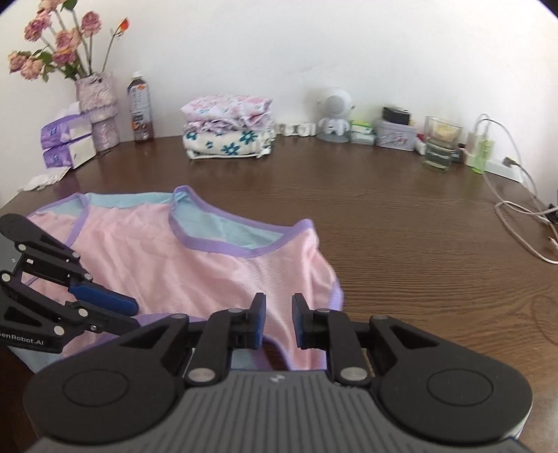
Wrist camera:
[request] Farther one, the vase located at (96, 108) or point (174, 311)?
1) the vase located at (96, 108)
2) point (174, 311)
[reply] 1
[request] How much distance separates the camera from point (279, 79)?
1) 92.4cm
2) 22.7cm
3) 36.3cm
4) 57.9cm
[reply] 4
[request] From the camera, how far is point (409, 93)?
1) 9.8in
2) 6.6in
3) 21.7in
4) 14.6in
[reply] 3
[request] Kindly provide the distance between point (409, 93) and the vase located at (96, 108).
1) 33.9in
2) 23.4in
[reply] 1
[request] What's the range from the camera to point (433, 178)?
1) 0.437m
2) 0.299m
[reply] 1
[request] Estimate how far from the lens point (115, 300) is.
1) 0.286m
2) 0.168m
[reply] 2
